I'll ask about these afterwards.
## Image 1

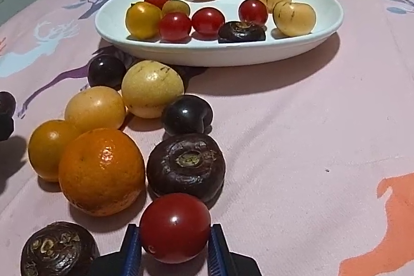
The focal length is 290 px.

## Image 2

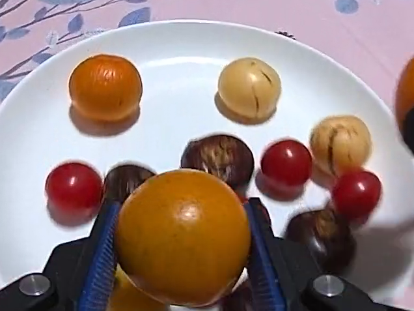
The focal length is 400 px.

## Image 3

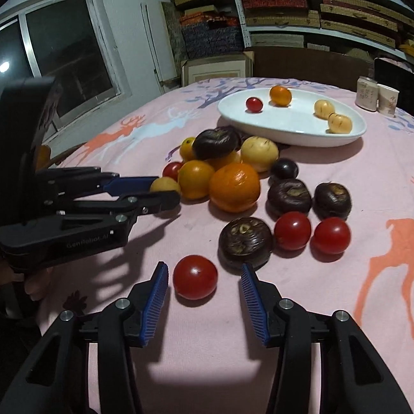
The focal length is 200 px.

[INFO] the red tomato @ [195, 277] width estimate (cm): 3
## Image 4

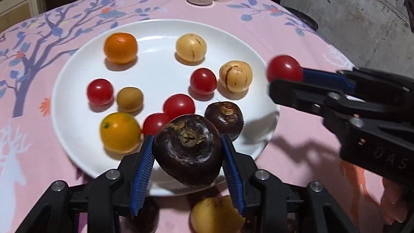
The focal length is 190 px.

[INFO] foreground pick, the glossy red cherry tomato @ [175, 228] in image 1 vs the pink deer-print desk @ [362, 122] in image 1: glossy red cherry tomato
